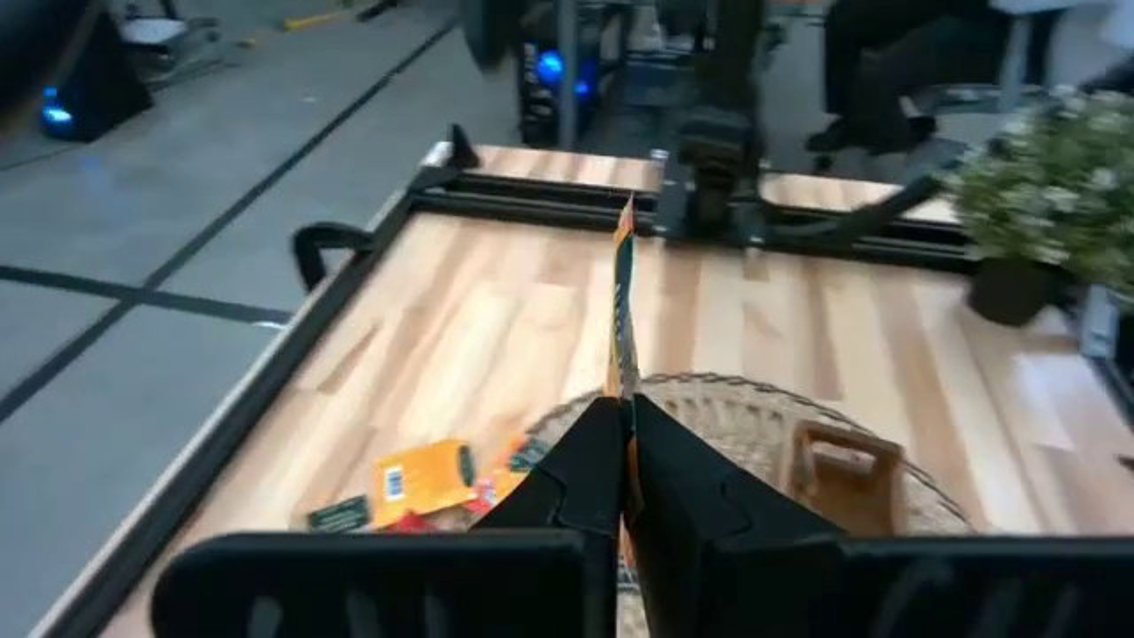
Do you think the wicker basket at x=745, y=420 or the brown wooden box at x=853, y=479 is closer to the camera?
The brown wooden box is closer.
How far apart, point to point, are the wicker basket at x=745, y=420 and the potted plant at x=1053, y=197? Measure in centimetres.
Best guess: 30.0 cm.
